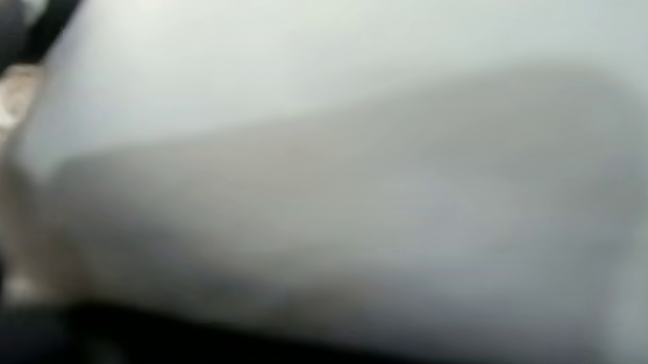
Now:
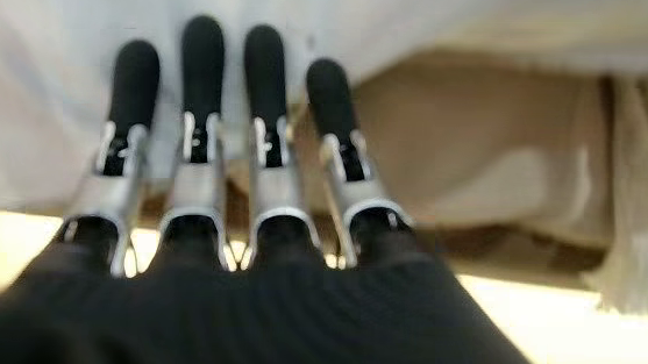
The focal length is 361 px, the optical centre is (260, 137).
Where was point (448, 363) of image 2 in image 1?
on the gripper
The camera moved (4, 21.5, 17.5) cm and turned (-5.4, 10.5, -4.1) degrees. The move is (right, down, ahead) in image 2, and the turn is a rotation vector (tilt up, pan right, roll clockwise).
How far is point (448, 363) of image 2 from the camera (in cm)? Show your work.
Same point in image 1: it moves with the camera, so can't triangulate
Depth by eye ≈ 6.0 cm
